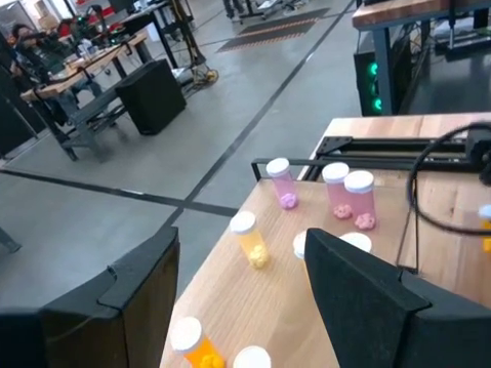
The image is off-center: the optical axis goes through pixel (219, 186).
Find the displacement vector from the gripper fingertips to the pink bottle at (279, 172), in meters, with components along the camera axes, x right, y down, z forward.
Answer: (0.059, -0.034, 0.270)
